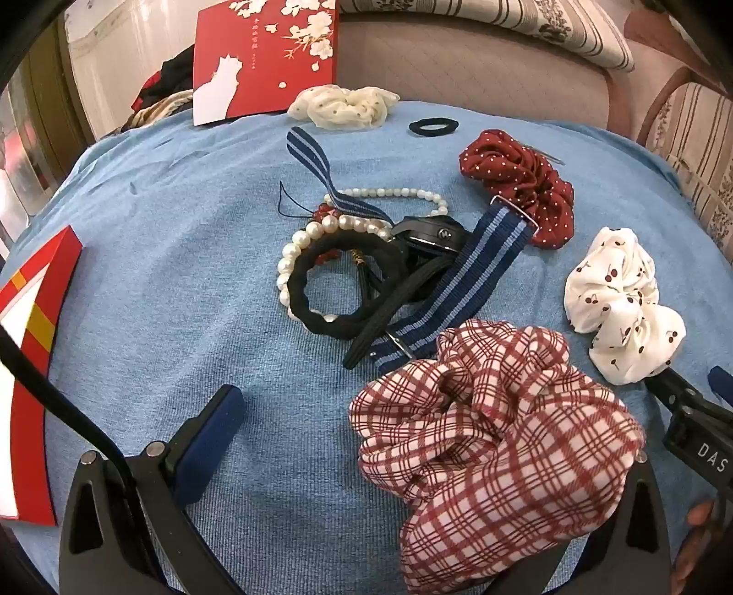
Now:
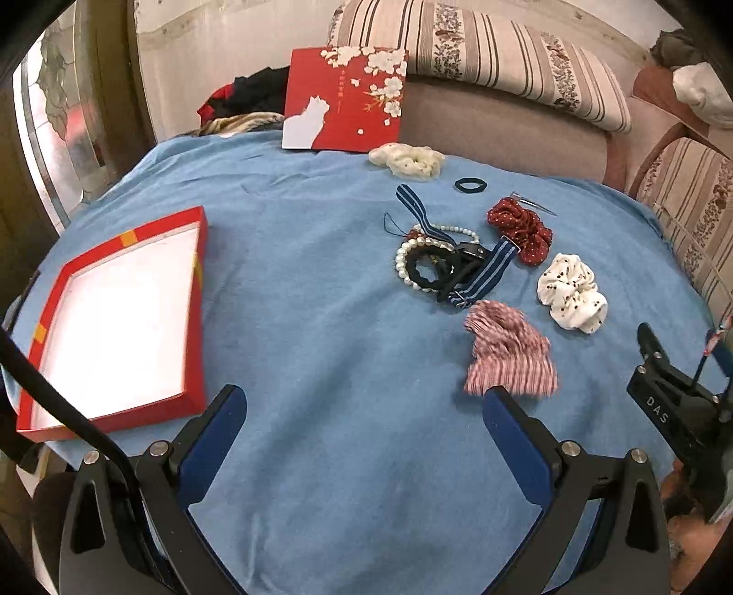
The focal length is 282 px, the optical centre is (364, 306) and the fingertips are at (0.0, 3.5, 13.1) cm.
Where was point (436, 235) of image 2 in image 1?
[354, 208]
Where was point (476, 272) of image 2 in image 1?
[440, 280]
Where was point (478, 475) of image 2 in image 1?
out of view
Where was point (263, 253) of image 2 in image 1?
[114, 281]
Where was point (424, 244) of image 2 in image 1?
[337, 228]
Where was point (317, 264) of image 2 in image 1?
[166, 290]
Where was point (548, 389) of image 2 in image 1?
out of view
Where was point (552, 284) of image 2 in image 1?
[596, 296]
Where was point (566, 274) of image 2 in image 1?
[622, 272]
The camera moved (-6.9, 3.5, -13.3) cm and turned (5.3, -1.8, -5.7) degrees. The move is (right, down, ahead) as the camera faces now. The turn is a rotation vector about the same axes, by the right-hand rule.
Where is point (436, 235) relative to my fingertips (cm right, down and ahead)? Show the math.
Same point in image 1: (354, 208)
Lens distortion: small
Without the rotation = (354, 208) rotated by (-5.3, 1.8, 5.7) degrees = (371, 236)
Disparity in x = 371 − 436 = -65 px
Pixels from centre = 371 − 364 = 7 px
Depth = (focal length × move right − pixels from centre × move ahead) ÷ disparity = (282 × (-6.9) − 7 × (-13.3)) ÷ (-65) = (-1945.8 − (-93.1)) ÷ (-65) = -1852.7 ÷ (-65) = 28.5 cm
Right of the camera ≈ 7.6 cm
Down from the camera ≈ -7.6 cm
From the fingertips = (right, down, depth) − fingertips = (7.6, -7.6, 28.5) − (0.0, 3.5, 13.1) = (7.6, -11.1, 15.4) cm
Is that point where the fingertips would close? no
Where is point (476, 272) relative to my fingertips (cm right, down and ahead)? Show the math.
Same point in image 1: (440, 280)
Lens distortion: small
Without the rotation = (440, 280) rotated by (-5.3, 1.8, 5.7) degrees = (450, 314)
Disparity in y = 314 − 272 = 42 px
Pixels from centre = 314 − 306 = 8 px
Depth = (focal length × move down − pixels from centre × move ahead) ÷ disparity = (282 × 3.5 − 8 × (-13.3)) ÷ 42 = (987 − (-106.4)) ÷ 42 = 1093.4 ÷ 42 = 26.0 cm
Right of the camera ≈ 10.9 cm
Down from the camera ≈ -3.3 cm
From the fingertips = (right, down, depth) − fingertips = (10.9, -3.3, 26.0) − (0.0, 3.5, 13.1) = (10.9, -6.8, 12.9) cm
Is that point where the fingertips would close? no
